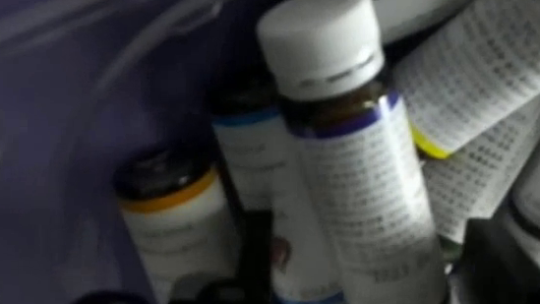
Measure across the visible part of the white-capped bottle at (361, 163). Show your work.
True size ≈ 2.1 cm
Opposite edges: (306, 182), (413, 147)
Size in pixels = √((413 − 306)² + (182 − 147)²) = 113 px
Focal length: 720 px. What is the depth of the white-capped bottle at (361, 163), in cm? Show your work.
Distance = focal length × true size ÷ size in pixels = 720 × 2.1 ÷ 113 = 13.4 cm
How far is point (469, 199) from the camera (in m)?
0.162
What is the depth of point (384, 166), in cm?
13.6
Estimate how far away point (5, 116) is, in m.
0.166
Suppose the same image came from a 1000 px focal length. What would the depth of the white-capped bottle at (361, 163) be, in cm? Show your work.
Distance = focal length × true size ÷ size in pixels = 1000 × 2.1 ÷ 113 = 18.6 cm
